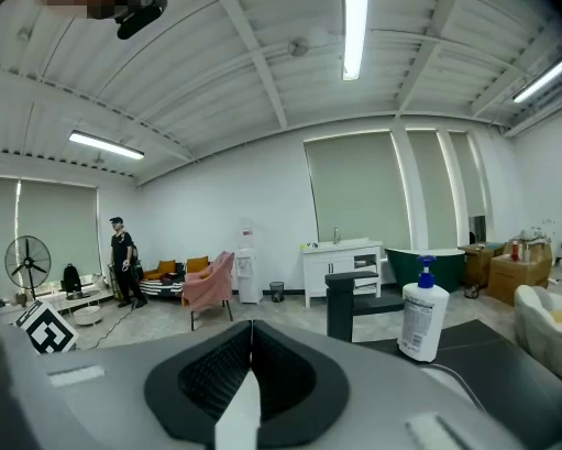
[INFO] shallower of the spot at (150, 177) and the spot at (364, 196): the spot at (364, 196)
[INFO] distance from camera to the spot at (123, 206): 2.78 metres
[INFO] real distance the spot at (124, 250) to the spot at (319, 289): 3.07 metres
